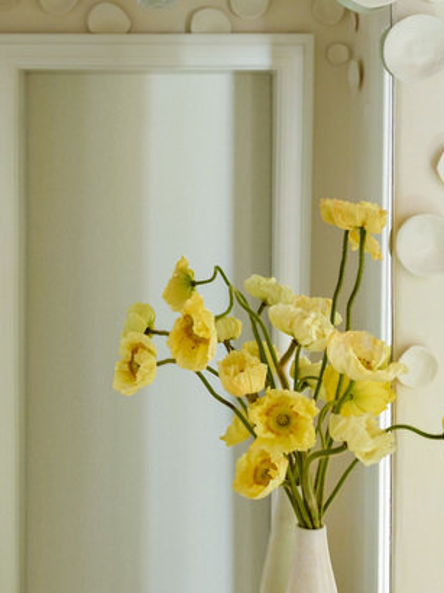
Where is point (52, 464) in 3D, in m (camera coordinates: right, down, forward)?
(-0.25, 0.25, 1.52)

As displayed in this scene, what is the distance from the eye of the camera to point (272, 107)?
58.2 inches

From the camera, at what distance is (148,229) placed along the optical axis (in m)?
1.49

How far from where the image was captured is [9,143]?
57.4 inches

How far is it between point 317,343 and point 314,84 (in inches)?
15.2

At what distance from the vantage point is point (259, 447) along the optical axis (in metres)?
1.34

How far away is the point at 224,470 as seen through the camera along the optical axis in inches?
60.9

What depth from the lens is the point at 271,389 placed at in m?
1.42

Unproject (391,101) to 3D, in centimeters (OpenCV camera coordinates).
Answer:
(25, -29, 147)

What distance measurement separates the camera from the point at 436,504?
5.06 ft

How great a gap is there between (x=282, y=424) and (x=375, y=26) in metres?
0.58

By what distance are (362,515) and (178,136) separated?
62cm

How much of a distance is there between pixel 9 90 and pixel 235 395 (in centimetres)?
55

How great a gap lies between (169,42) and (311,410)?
0.56 meters

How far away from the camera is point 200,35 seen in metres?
1.44

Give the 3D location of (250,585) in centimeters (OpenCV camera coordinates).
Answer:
(4, 42, 156)

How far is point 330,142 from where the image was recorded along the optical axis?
4.85 ft

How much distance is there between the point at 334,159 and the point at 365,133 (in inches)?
2.3
